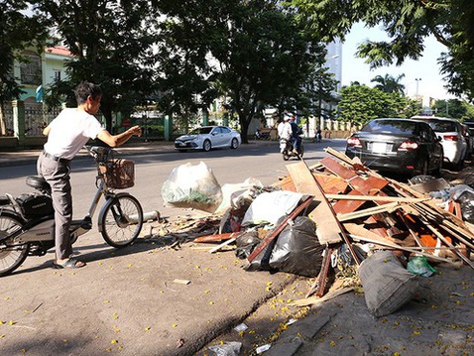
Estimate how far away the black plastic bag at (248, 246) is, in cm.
476.2
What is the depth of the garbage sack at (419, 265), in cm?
439.8
